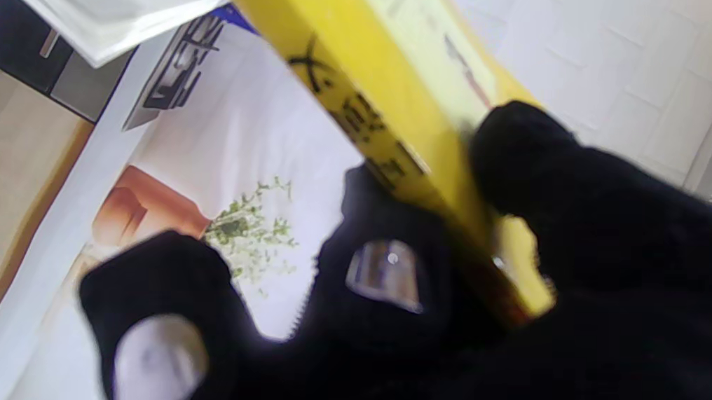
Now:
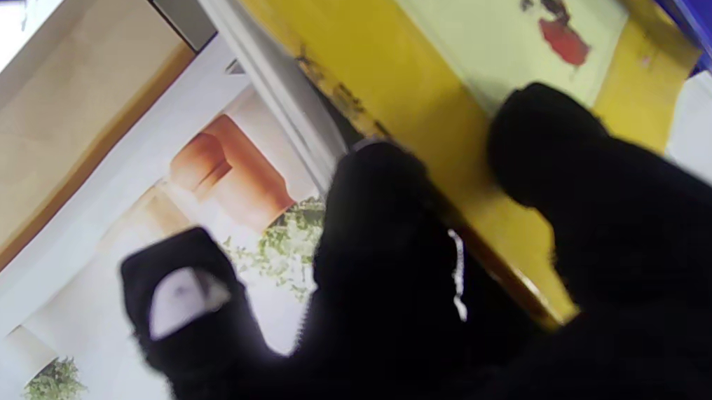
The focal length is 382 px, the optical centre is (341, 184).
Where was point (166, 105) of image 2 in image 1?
[78, 176]
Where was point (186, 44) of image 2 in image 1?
[84, 120]
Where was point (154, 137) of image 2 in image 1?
[73, 208]
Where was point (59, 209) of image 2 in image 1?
out of view
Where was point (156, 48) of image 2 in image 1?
[58, 130]
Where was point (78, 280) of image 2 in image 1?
[25, 377]
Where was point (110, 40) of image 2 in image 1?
[16, 135]
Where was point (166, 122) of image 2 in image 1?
[81, 191]
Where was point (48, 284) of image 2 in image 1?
out of view
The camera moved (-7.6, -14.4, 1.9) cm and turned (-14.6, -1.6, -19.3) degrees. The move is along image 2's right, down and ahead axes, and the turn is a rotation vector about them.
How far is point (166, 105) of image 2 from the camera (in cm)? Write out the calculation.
Same point in image 1: (78, 176)
Lens distortion: small
Without the rotation = (78, 176) rotated by (14.6, 1.6, 19.3) degrees = (111, -12)
Parallax in y = -12 − 105 = -117 px
Pixels from centre = -12 − 184 = -196 px
Depth = (focal length × move down − pixels from centre × move ahead) ÷ parallax = (382 × (-14.4) − (-196) × 1.9) ÷ (-117) = (-5500.8 − (-372.4)) ÷ (-117) = -5128.4 ÷ (-117) = 43.8 cm
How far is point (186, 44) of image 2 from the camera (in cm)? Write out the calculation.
Same point in image 1: (84, 120)
Lens distortion: small
Without the rotation = (84, 120) rotated by (14.6, 1.6, 19.3) degrees = (128, -74)
Parallax in y = -74 − 44 = -118 px
Pixels from centre = -74 − 184 = -258 px
Depth = (focal length × move down − pixels from centre × move ahead) ÷ parallax = (382 × (-14.4) − (-258) × 1.9) ÷ (-118) = (-5500.8 − (-490.2)) ÷ (-118) = -5010.6 ÷ (-118) = 42.5 cm
